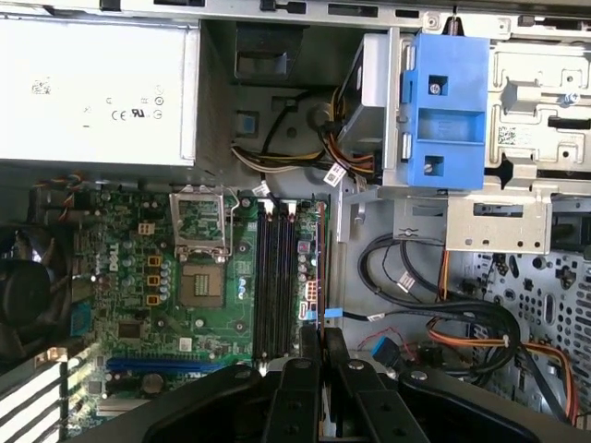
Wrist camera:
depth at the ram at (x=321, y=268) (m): 0.34
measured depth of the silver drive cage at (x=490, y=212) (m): 0.21
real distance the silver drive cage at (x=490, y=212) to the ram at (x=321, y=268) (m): 0.17
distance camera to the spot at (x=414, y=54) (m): 0.20
